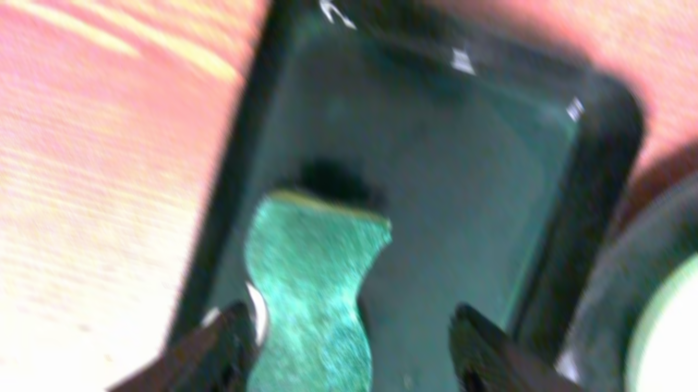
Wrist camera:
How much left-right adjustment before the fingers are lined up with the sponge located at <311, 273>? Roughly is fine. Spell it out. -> left: two centimetres
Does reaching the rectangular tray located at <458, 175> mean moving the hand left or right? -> right
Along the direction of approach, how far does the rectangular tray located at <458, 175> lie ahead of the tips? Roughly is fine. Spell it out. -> eleven centimetres
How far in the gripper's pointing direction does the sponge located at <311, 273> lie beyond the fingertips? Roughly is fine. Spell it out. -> six centimetres
